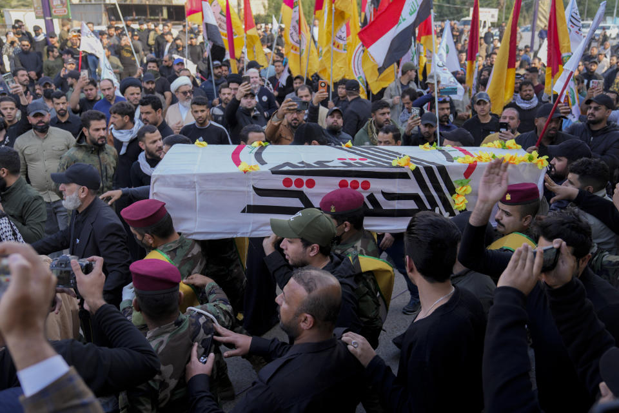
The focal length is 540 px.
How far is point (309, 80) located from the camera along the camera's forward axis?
12602 mm

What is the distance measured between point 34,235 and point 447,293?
147 inches

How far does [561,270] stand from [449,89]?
241 inches

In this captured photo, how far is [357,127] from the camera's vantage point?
8406 mm

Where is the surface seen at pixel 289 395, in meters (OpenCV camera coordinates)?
(-0.08, 0.77, 2.22)

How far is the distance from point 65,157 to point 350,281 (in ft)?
13.1

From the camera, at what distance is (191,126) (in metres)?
7.05

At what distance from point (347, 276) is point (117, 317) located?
55.5 inches

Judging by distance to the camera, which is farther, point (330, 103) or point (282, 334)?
point (330, 103)

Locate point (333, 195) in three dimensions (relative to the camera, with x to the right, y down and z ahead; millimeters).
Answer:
(163, -78, 3752)

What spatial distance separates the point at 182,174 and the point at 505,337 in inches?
111

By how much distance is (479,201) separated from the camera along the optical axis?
9.01ft

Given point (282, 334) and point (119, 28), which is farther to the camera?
point (119, 28)

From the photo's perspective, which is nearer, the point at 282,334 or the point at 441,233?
the point at 441,233

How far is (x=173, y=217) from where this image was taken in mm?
4090

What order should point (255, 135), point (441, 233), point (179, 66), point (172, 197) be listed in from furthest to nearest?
point (179, 66) > point (255, 135) > point (172, 197) > point (441, 233)

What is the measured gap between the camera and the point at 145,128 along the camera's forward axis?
5770 mm

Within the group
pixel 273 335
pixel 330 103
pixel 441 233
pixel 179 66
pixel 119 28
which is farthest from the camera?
pixel 119 28

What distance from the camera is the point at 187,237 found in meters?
4.11

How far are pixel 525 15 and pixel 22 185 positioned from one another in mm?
43214

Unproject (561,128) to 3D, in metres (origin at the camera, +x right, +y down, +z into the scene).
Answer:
(3.61, -1.12, 7.73)

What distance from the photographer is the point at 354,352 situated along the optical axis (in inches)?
97.4

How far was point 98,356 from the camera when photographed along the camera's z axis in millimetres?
2088
